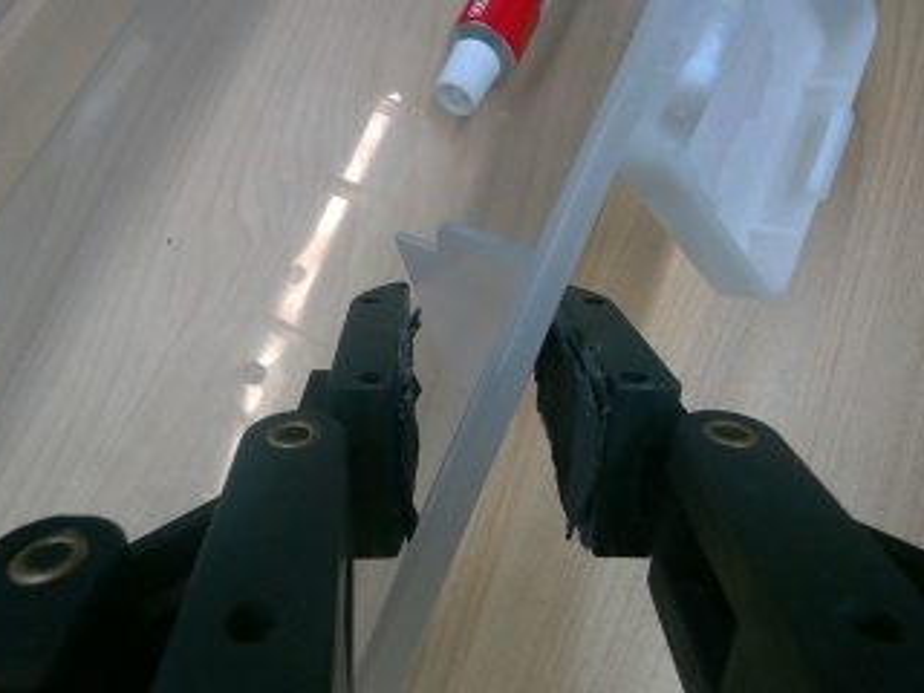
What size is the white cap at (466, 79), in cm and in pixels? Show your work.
Physical span ≈ 2.0 cm
Opposite edges: (451, 112), (484, 45)
Span in the image = √((484 − 451)² + (112 − 45)²) = 75 px
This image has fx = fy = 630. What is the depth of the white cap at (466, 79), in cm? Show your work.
Depth = focal length × physical span / span in the image = 630 × 2.0 / 75 = 16.8 cm
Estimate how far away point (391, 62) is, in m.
0.203
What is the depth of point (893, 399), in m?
0.159
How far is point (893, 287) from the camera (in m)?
0.167
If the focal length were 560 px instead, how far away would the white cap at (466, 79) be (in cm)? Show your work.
Depth = focal length × physical span / span in the image = 560 × 2.0 / 75 = 14.9 cm
